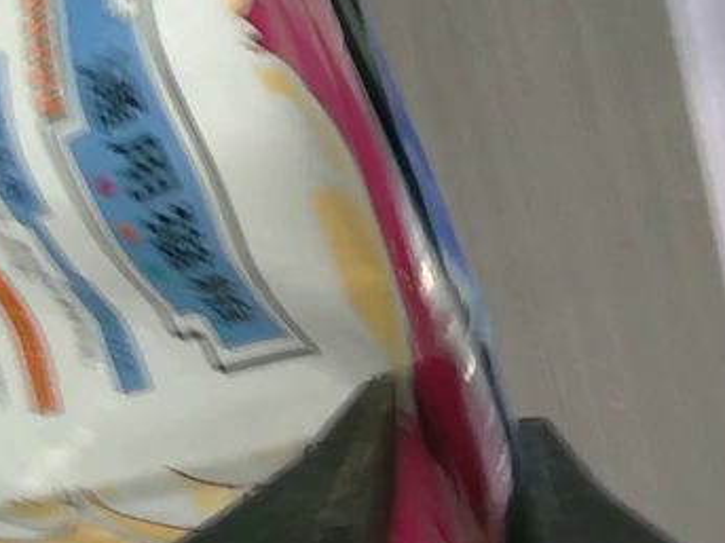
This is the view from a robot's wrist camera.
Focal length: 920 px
camera to the spot at pixel (x=256, y=113) longer than camera to the spot at pixel (x=100, y=459)?
Nope
What's the distance to the spot at pixel (x=499, y=522) from the camera position?
130 millimeters
Find the distance between the spot at pixel (x=495, y=265) and the spot at pixel (x=256, y=113).
364 millimeters
distance the spot at pixel (x=368, y=391) and the spot at pixel (x=499, y=522)
33 millimeters
